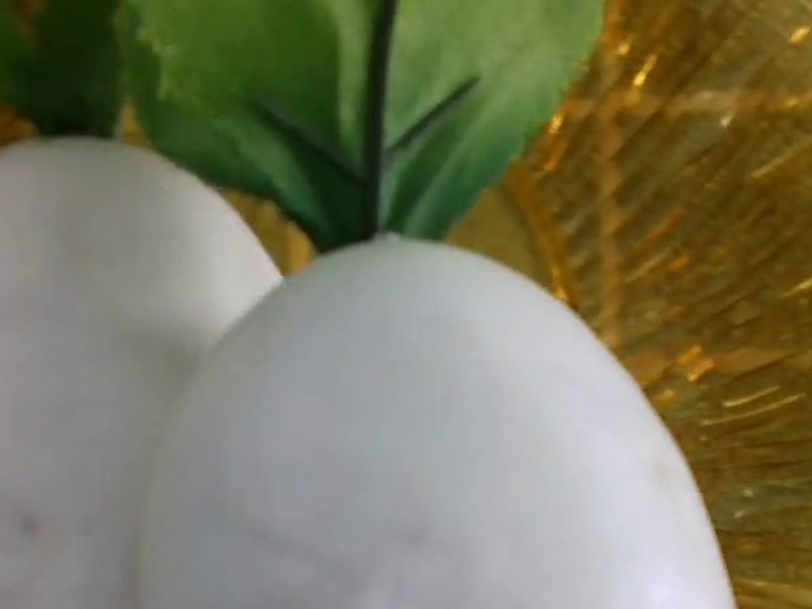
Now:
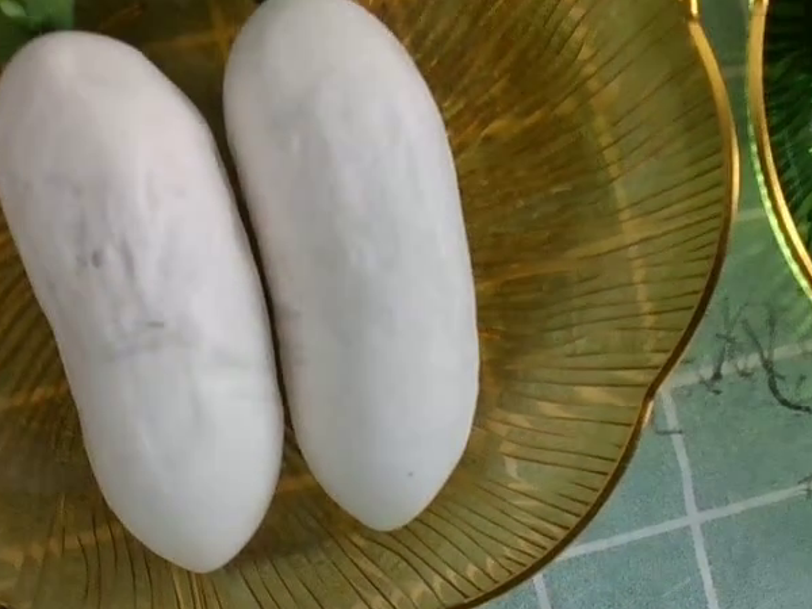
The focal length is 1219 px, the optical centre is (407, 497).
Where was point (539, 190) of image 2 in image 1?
[772, 481]
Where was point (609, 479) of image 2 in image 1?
out of view
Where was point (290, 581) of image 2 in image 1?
out of view
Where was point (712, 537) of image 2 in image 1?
out of view
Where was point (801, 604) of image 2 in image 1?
out of view
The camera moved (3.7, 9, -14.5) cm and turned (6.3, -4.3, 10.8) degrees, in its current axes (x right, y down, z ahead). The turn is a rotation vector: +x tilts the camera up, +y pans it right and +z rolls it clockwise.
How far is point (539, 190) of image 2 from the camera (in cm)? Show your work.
In image 1: (772, 481)
Lens distortion: small
With the camera's turn undone = (772, 481) rotated by (-6.3, 4.3, -10.8) degrees = (877, 537)
Parallax in y = 537 - 190 = 347 px
Pixels from centre = 537 - 497 = 40 px
Depth = (focal length * move down - pixels from centre * move ahead) / parallax = (1219 * 9 - 40 * (-14.5)) / 347 = (10971 - (-580)) / 347 = 11551 / 347 = 33.3 cm
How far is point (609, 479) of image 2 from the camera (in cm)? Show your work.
In image 1: out of view, so can't triangulate
Depth ~ 30.9 cm
